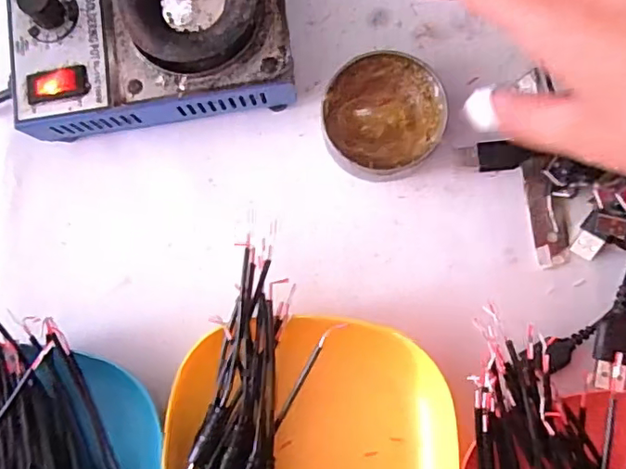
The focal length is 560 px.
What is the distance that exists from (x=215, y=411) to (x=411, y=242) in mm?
136

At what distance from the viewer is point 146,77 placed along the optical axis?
0.918 ft

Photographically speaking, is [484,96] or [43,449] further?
[43,449]

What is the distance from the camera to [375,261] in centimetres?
30.6

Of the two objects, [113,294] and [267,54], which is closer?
[267,54]

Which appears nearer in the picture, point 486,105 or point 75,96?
point 486,105

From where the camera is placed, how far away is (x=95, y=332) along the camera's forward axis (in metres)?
0.316

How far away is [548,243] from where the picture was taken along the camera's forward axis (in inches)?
11.99

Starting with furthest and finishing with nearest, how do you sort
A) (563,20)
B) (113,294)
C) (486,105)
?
1. (113,294)
2. (486,105)
3. (563,20)

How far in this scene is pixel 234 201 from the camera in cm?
31.6

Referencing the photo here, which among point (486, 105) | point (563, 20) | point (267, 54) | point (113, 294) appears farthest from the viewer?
point (113, 294)

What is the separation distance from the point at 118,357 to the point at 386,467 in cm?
15.8

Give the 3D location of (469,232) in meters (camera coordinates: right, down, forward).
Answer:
(0.084, -0.001, 0.306)

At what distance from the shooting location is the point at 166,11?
0.269 metres

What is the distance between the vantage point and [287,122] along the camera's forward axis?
0.317 metres

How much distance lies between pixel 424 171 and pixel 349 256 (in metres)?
0.063

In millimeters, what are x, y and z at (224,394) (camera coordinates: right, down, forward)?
(-44, 80, 277)

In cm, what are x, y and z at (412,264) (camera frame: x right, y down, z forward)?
(5.3, 1.6, 30.5)

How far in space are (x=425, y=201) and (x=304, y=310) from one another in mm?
89

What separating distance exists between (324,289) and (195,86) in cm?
12.7

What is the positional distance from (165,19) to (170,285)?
0.142 metres

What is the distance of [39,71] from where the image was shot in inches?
11.24

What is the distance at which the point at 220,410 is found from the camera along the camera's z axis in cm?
27.7
